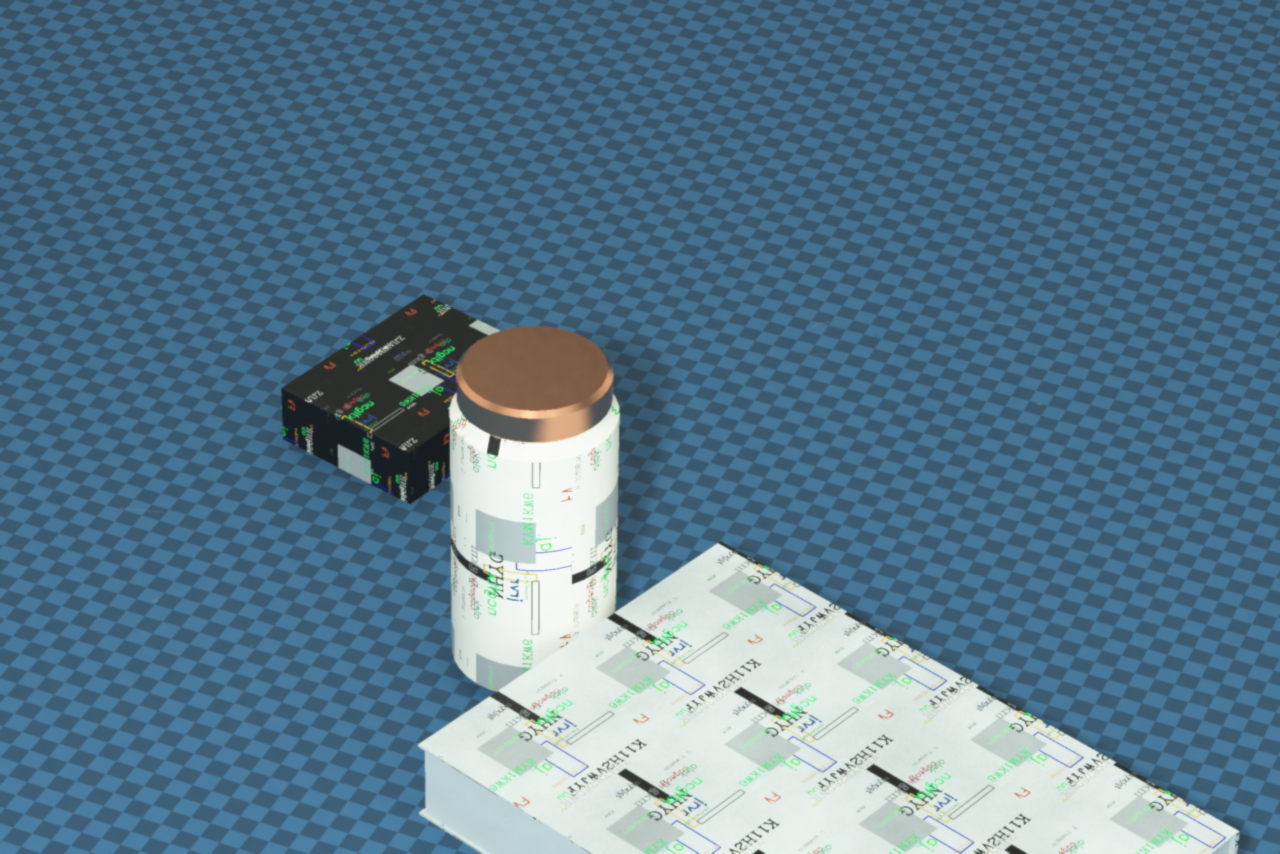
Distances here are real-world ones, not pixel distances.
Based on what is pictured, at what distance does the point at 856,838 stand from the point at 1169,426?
33.8 cm

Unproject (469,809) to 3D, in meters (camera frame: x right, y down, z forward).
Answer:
(-0.063, 0.141, 1.595)

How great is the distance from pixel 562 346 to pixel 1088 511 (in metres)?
0.271

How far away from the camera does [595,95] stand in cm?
203.1

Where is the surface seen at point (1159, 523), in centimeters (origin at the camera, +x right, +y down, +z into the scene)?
(21.3, 4.0, 177.1)

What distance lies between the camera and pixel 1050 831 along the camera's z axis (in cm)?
156.4

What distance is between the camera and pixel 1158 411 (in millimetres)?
1834

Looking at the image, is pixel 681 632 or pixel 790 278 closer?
pixel 681 632

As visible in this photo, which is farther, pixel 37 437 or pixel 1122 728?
pixel 37 437

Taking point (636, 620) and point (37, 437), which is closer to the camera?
point (636, 620)

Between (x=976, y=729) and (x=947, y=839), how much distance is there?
0.063m

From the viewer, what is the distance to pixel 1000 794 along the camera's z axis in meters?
1.580

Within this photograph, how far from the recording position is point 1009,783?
1.585 meters

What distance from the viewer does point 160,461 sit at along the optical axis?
1792mm

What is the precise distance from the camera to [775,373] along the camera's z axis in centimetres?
185.2

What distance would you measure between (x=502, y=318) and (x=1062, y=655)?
1.050 feet

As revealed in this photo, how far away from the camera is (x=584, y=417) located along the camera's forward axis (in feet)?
5.240
